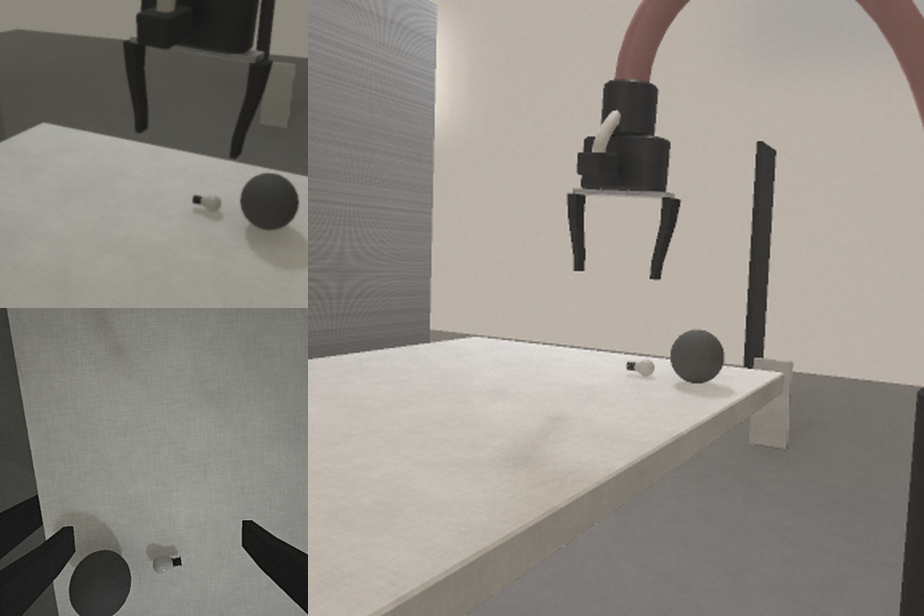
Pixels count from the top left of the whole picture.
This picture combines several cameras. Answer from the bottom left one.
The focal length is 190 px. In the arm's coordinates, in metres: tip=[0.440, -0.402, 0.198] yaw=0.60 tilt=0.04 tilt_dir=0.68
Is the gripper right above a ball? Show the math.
Ball: pixel (100, 584)
Where the gripper would land: (152, 483)
Gap right in the picture ~ -0.055 m
Gap up in the picture ~ -0.084 m
Picture right, in the arm's axes = (cos(yaw), sin(yaw)) = (cos(0.60), sin(0.60)) = (0.825, 0.565)
Picture up, in the arm's axes = (-sin(yaw), cos(yaw)) = (-0.565, 0.825)
Move = gap right * picture right + gap up * picture up = -0.055 * (0.825, 0.565) + (-0.084) * (-0.565, 0.825) = (0.002, -0.100) m
New position = tip + move = (0.440, -0.402) + (0.002, -0.100) = (0.442, -0.502) m
Length of the move = sqrt(0.002**2 + (-0.100)**2) = 0.100 m
Lined up (within 0.02 m)? 0.100 >= 0.02, so no
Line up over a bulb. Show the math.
Bulb: pixel (165, 564)
Where the gripper would land: (152, 483)
Gap right in the picture ~ 0.013 m
Gap up in the picture ~ -0.096 m
Picture right, in the arm's axes = (cos(yaw), sin(yaw)) = (cos(0.60), sin(0.60)) = (0.825, 0.565)
Picture up, in the arm's axes = (-sin(yaw), cos(yaw)) = (-0.565, 0.825)
Move = gap right * picture right + gap up * picture up = 0.013 * (0.825, 0.565) + (-0.096) * (-0.565, 0.825) = (0.065, -0.072) m
New position = tip + move = (0.440, -0.402) + (0.065, -0.072) = (0.505, -0.474) m
Length of the move = sqrt(0.065**2 + (-0.072)**2) = 0.097 m
Lined up before the move (within 0.02 m)? 0.097 >= 0.02, so no
